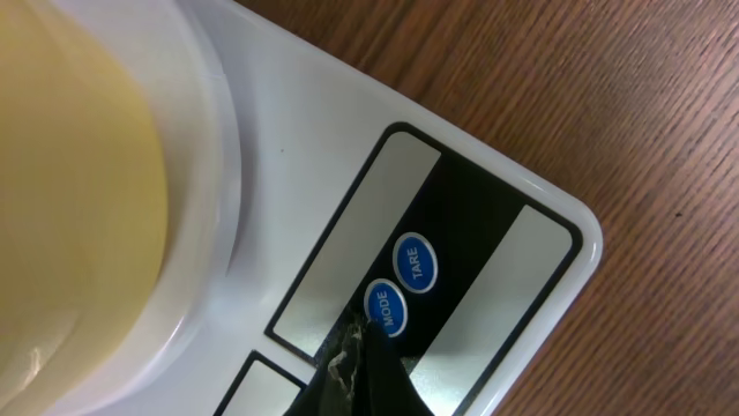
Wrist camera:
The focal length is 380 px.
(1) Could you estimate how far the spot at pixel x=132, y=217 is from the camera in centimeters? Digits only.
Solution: 9.3
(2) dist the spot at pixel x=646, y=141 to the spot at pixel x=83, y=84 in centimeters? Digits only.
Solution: 14.9
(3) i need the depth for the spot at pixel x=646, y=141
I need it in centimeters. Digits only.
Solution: 10.0
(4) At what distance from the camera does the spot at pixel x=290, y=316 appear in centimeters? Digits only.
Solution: 10.2
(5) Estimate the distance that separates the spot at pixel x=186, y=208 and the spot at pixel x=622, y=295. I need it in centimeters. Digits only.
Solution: 11.7
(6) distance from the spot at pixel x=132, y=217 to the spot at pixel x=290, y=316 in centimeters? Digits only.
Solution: 4.7
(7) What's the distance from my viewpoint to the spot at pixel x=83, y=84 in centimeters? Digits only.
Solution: 9.5
